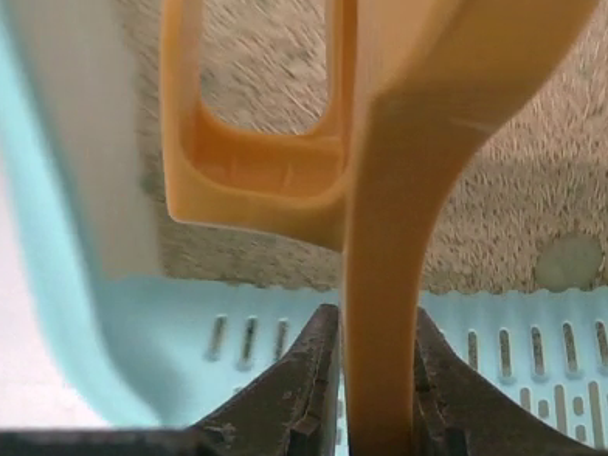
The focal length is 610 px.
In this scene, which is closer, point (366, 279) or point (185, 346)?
point (366, 279)

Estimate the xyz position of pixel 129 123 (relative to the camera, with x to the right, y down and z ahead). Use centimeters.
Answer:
(-8.6, -5.2, 31.5)

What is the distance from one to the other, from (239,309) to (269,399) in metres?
0.17

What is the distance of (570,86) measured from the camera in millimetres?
293

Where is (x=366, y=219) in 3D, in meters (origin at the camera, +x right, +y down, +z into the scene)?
(0.008, -0.001, 0.080)

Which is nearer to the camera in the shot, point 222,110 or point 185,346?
point 185,346

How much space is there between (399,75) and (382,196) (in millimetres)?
16

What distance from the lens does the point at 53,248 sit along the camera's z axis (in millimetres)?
253

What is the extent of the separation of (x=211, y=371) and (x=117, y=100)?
0.14m

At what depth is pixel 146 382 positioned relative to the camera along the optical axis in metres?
0.25

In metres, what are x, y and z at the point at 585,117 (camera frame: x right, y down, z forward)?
(0.143, -0.057, 0.294)

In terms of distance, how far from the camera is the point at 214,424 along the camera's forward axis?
3.14 inches

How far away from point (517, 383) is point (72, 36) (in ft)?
0.78

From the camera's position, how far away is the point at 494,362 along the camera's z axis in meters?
0.24

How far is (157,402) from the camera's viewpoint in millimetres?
252

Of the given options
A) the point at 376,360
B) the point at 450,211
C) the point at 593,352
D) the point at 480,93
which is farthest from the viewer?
the point at 450,211

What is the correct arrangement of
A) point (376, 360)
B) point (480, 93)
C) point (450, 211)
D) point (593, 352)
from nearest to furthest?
1. point (480, 93)
2. point (376, 360)
3. point (593, 352)
4. point (450, 211)

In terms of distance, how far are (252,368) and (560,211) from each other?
0.18 m

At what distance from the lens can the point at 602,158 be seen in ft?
0.97

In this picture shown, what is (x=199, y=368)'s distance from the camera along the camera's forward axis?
0.26 meters

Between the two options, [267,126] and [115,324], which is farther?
[267,126]

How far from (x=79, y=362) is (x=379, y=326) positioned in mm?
208

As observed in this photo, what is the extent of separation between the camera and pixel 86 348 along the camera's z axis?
0.843ft
